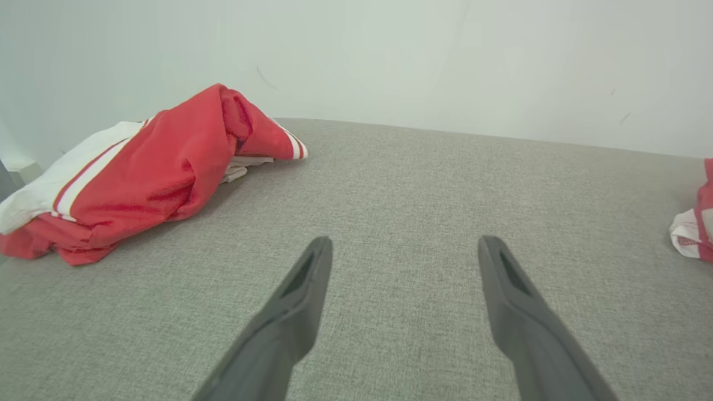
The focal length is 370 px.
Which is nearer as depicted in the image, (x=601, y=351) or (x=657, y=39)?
(x=601, y=351)

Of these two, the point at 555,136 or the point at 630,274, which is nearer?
the point at 630,274

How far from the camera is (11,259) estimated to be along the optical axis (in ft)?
0.953

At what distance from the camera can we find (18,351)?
0.216 meters

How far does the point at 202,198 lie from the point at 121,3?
54.3cm

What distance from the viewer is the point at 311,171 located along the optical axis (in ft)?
1.184

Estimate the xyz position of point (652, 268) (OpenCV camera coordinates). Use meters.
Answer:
(0.202, 0.045, 0.219)

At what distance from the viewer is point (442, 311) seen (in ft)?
0.683

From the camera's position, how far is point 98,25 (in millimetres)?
677

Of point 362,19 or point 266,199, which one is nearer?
point 266,199

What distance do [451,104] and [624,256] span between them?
0.416 m

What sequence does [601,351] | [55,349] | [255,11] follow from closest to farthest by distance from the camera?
[601,351], [55,349], [255,11]

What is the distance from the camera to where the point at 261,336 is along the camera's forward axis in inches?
2.98

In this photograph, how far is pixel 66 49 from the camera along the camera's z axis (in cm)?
71.2

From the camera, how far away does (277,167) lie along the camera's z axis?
373 mm

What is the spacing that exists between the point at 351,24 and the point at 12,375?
1.828 ft

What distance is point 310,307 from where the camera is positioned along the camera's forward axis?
87 mm

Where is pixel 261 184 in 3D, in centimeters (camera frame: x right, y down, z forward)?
(-8.6, -1.4, 34.6)

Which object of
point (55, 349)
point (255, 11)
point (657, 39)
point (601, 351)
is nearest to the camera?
point (601, 351)

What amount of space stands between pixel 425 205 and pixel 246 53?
0.481 metres

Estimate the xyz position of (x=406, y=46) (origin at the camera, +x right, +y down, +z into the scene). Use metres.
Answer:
(0.077, -0.237, 0.575)

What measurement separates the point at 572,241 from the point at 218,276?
0.251m

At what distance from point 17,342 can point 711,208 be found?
44.7 centimetres
